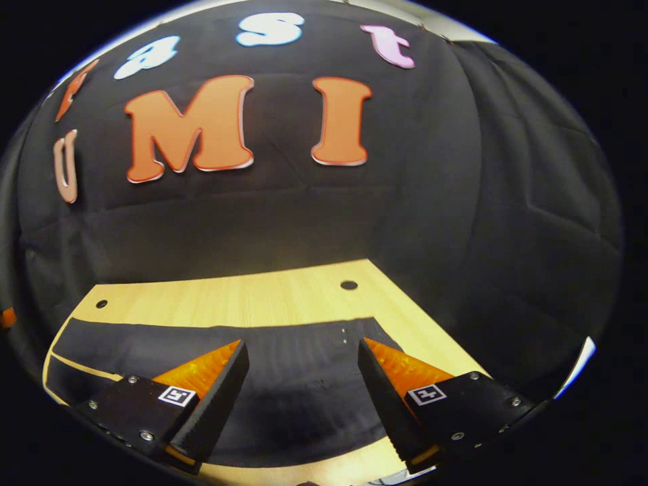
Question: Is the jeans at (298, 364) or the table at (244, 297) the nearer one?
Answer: That's the jeans.

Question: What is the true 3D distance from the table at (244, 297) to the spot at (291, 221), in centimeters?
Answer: Roughly 26.9 centimeters.

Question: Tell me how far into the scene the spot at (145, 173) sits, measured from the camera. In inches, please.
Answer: The camera is 14.6 inches from the spot at (145, 173).

